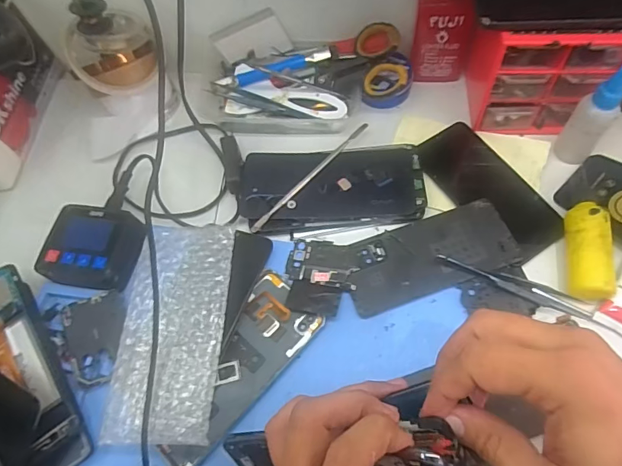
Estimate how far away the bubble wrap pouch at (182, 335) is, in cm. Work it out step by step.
Edge pixels: (184, 227), (152, 444)
Actual size across the view ≈ 17.4 cm
Size in the image = √((184 − 152)² + (444 − 227)²) = 219 px
Focal length ≈ 440 px
Distance = focal length × actual size / size in the image = 440 × 17.4 / 219 = 35.0 cm
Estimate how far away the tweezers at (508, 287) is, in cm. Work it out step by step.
Edge pixels: (442, 254), (588, 319)
Actual size across the view ≈ 13.8 cm
Size in the image = √((588 − 442)² + (319 − 254)²) = 160 px
Distance = focal length × actual size / size in the image = 440 × 13.8 / 160 = 38.0 cm
